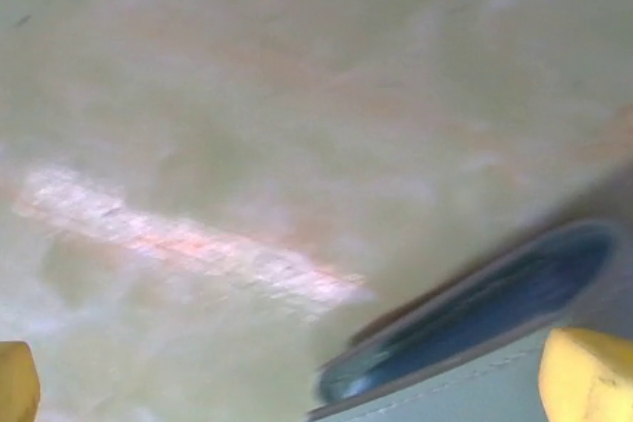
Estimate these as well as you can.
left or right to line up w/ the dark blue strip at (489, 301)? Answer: right
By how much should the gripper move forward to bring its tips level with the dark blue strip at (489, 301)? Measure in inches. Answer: 1
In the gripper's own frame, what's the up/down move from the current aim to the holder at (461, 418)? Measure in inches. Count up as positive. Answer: -1
